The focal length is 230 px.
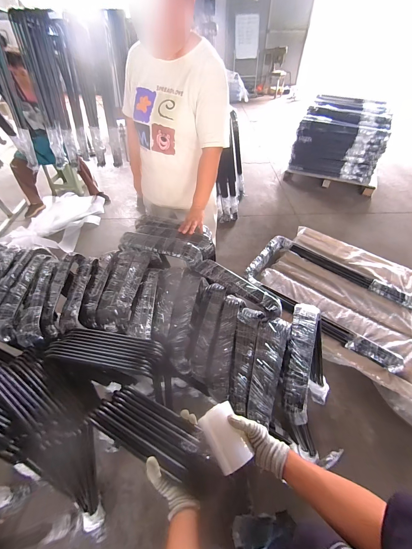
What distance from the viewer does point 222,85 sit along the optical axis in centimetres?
81.1

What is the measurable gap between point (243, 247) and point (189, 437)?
167.5 centimetres

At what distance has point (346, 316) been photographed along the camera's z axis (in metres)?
1.46

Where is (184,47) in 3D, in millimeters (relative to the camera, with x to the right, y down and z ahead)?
(-72, -779, 790)

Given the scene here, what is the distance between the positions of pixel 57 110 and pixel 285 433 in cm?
234.0

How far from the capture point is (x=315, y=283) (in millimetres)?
1642

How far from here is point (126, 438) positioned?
50.5cm

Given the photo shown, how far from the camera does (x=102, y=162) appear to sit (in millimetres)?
1722

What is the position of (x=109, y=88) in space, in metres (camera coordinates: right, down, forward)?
(-0.637, -1.235, 1.548)

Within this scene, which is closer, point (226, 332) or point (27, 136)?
point (226, 332)

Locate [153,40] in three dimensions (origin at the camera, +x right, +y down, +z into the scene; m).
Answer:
(-0.182, -0.822, 0.812)

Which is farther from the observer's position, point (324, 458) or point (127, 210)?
point (127, 210)

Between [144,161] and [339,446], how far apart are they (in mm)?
1658

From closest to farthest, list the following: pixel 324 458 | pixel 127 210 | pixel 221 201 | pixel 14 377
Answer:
1. pixel 14 377
2. pixel 324 458
3. pixel 221 201
4. pixel 127 210

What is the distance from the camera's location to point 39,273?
0.82m

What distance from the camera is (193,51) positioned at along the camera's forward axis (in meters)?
0.80

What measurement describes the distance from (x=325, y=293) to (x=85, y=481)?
1.59 m

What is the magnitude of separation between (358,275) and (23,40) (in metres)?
2.52

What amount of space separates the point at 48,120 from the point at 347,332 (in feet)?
7.74

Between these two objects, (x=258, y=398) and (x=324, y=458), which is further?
(x=324, y=458)

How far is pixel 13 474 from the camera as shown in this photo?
1.12 meters

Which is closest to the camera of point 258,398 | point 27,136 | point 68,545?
point 258,398

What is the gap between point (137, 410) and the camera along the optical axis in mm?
551
